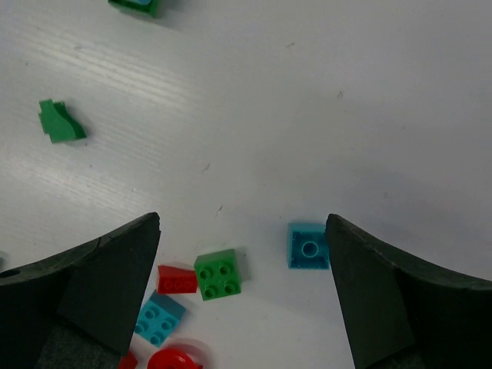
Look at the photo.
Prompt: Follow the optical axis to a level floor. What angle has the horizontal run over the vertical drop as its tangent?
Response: 9°

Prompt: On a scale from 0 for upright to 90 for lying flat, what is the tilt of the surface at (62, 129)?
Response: 87°

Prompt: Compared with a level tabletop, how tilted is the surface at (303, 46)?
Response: 0°

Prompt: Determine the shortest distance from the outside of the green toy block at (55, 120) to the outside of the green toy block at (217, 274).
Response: 12.8 cm

